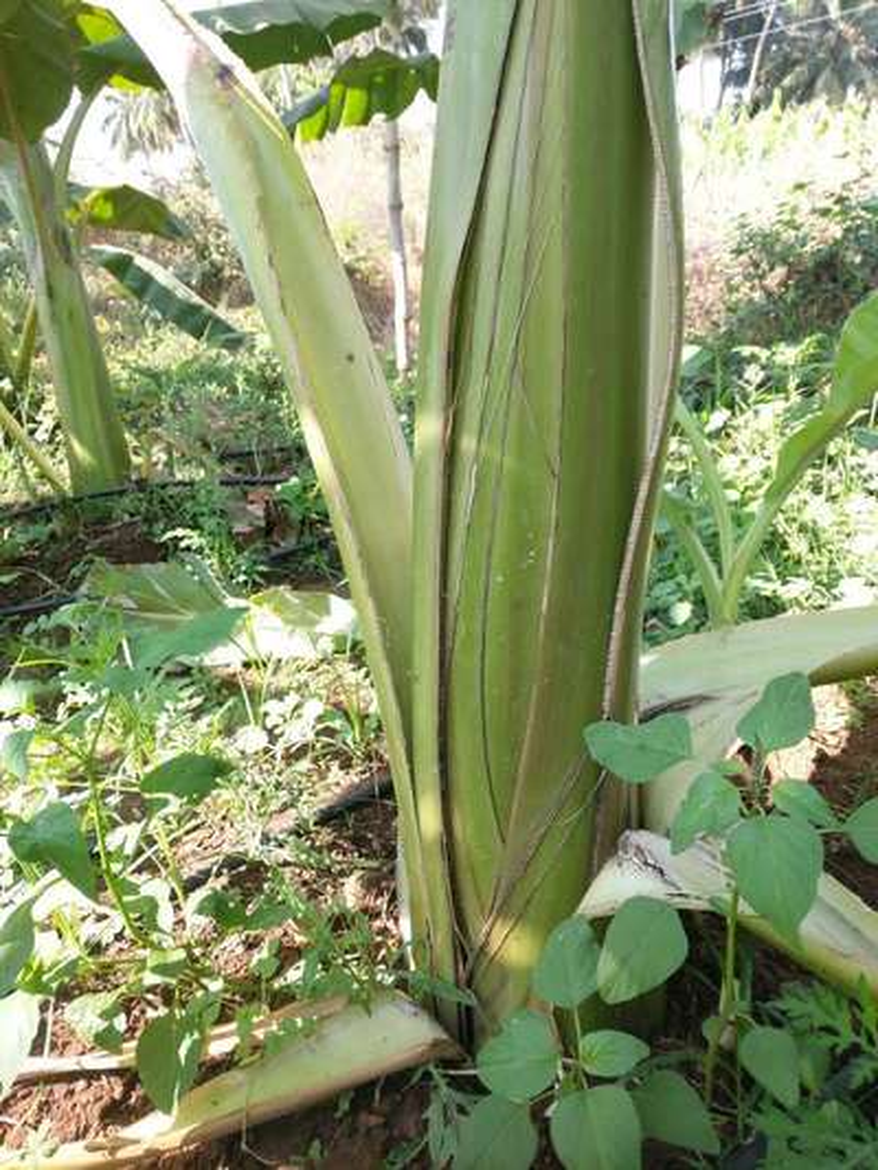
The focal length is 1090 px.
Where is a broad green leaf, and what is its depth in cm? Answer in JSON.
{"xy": [365, 93], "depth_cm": 402.2}
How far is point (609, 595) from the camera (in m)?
1.562
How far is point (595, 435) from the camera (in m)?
1.530
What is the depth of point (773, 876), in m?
1.408
